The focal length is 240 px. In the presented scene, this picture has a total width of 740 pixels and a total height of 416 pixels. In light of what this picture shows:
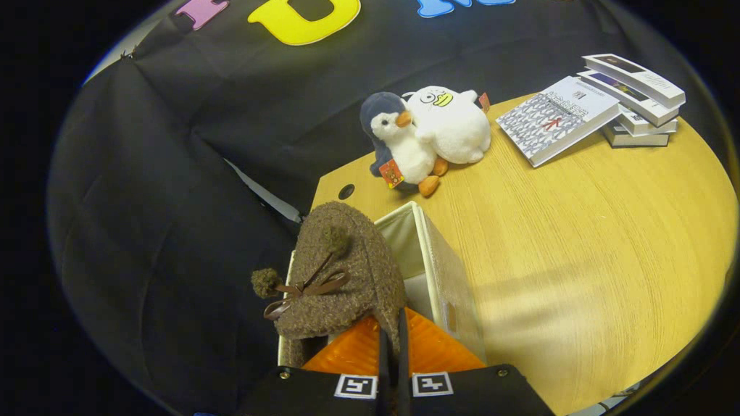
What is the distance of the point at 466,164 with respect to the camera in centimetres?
46.9

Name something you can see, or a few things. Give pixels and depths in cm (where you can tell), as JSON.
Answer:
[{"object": "open box", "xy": [440, 267]}, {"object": "brown slipper", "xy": [343, 275], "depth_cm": 13.7}, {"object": "table", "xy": [575, 238], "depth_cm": 25.0}]

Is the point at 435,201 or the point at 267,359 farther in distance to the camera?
the point at 267,359

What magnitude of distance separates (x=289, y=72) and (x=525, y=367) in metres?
0.971

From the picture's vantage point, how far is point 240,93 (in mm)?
650

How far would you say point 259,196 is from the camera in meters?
0.975

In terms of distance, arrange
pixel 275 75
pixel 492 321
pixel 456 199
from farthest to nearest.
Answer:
pixel 275 75 → pixel 456 199 → pixel 492 321

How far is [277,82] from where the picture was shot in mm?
635

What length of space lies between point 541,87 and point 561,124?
0.444m

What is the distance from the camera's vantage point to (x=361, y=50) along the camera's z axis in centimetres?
55.9

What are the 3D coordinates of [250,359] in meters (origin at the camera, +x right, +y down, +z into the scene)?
(-0.469, 0.631, 0.624)

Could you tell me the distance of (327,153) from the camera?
85.9cm

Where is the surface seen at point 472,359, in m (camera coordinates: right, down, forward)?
(0.041, 0.073, 0.074)

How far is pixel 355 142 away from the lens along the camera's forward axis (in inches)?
32.18

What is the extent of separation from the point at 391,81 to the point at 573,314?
0.782m

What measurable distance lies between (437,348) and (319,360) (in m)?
0.054

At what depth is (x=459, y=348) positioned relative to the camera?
83 millimetres

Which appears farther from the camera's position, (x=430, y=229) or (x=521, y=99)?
(x=521, y=99)
